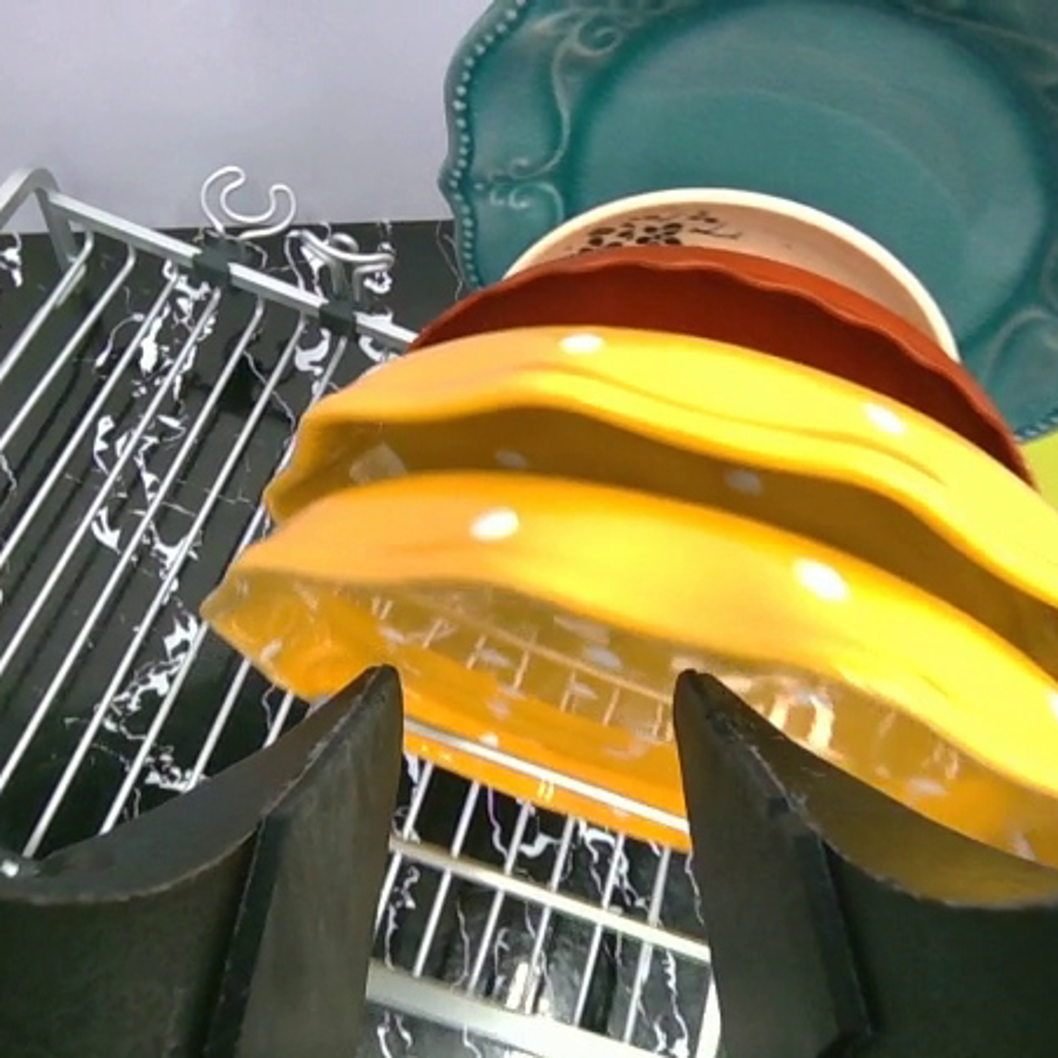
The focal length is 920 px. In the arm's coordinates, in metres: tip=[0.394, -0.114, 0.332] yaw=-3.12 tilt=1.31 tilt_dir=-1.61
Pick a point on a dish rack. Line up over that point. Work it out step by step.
Dish rack: pixel (19, 681)
Going straight down, the gripper lands at: (544, 690)
Error right in the picture ≈ -0.182 m
Error up in the picture ≈ 0.087 m
Picture right, in the arm's axes = (cos(yaw), sin(yaw)) = (cos(-3.12), sin(-3.12)) = (-1.000, -0.022)
Picture up, in the arm's axes = (-sin(yaw), cos(yaw)) = (0.022, -1.000)
Move = error right · picture right + error up · picture up = -0.182 · (-1.000, -0.022) + 0.087 · (0.022, -1.000) = (0.184, -0.083) m
New position = tip + move = (0.394, -0.114) + (0.184, -0.083) = (0.578, -0.197) m
Distance to move = √(0.184² + (-0.083)²) = 0.202 m
Lined up to begin with (within 0.02 m)? 0.202 ≥ 0.02, so no
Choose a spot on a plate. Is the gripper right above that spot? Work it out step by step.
Plate: pixel (1019, 146)
Going straight down, the gripper lands at: (544, 690)
Error right in the picture ≈ 0.114 m
Error up in the picture ≈ 0.145 m
Picture right, in the arm's axes = (cos(yaw), sin(yaw)) = (cos(-3.12), sin(-3.12)) = (-1.000, -0.022)
Picture up, in the arm's axes = (-sin(yaw), cos(yaw)) = (0.022, -1.000)
Move = error right · picture right + error up · picture up = 0.114 · (-1.000, -0.022) + 0.145 · (0.022, -1.000) = (-0.111, -0.148) m
New position = tip + move = (0.394, -0.114) + (-0.111, -0.148) = (0.283, -0.262) m
Distance to move = √((-0.111)² + (-0.148)²) = 0.185 m
Lined up (within 0.02 m)? 0.185 ≥ 0.02, so no
